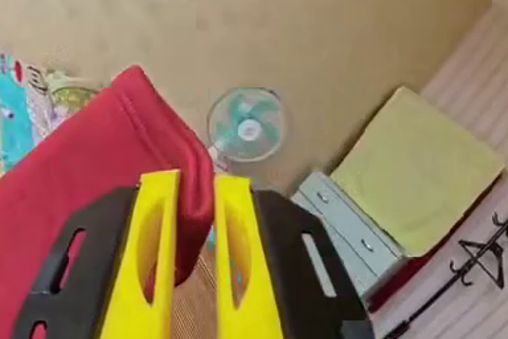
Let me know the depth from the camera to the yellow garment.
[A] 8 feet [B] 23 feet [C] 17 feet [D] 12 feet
[A]
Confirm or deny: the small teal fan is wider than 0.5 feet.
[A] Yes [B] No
[A]
